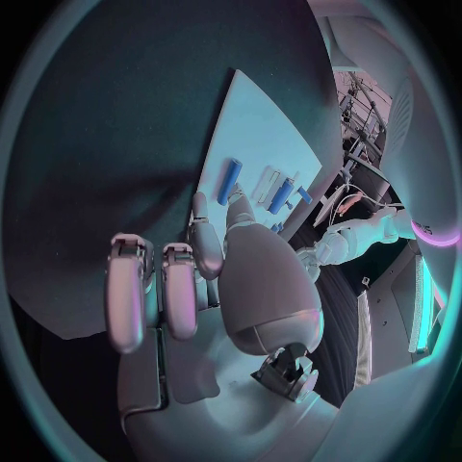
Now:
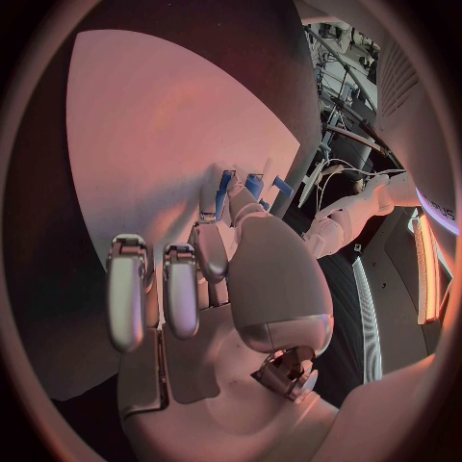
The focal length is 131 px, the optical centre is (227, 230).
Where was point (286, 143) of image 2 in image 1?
[309, 162]
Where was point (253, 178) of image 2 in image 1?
[288, 181]
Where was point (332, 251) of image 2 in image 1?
[336, 261]
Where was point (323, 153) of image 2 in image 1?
[344, 179]
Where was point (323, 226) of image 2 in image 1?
[332, 238]
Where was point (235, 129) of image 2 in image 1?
[283, 147]
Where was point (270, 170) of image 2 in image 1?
[298, 180]
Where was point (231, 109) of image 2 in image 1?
[284, 135]
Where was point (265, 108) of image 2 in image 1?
[301, 136]
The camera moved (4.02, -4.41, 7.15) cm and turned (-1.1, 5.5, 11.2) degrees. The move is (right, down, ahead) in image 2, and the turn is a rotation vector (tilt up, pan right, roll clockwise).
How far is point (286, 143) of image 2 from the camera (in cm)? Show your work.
Same point in image 1: (309, 162)
Lens distortion: too large to triangulate
Depth by eye ≈ 21.2 cm
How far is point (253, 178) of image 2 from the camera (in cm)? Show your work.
Same point in image 1: (288, 181)
Lens distortion: too large to triangulate
Depth by eye ≈ 14.3 cm
